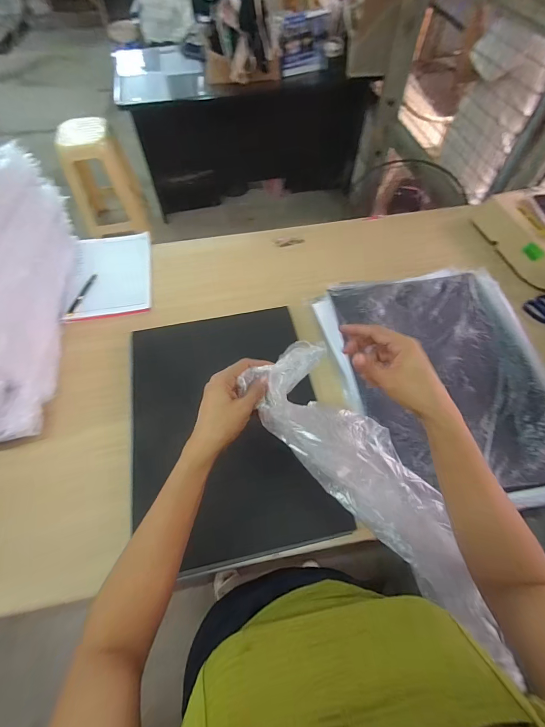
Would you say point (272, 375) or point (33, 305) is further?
point (33, 305)

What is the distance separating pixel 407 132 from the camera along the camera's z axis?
1.826 metres

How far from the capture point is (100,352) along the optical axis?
0.761m

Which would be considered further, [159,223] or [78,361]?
[159,223]

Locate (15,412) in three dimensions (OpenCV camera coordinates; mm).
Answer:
(-495, 94, 642)

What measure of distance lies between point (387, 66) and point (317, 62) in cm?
43.4

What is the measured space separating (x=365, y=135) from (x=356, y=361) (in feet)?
8.621

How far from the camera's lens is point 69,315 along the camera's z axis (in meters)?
0.839

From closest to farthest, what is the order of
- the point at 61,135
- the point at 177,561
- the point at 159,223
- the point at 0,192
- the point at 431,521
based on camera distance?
the point at 177,561, the point at 431,521, the point at 0,192, the point at 61,135, the point at 159,223

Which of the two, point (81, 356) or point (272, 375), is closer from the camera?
point (272, 375)

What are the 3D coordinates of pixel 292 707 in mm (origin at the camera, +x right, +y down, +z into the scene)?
(12, 211, 209)

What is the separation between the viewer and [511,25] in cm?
111.3

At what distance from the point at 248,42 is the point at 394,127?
0.931m

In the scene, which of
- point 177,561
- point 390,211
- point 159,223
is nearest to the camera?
point 177,561

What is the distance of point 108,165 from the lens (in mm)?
2178

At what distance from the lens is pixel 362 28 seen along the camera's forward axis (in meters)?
1.776

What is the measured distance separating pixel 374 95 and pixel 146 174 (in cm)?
165.8

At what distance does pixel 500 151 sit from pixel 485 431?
1.216 m

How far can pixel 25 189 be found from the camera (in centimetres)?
72.1

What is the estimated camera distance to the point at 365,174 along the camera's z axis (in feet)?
8.005

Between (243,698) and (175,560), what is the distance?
16.2cm

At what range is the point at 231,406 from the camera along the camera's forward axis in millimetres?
377

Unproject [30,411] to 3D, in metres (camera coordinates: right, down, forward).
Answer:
(-0.479, 0.094, 0.659)
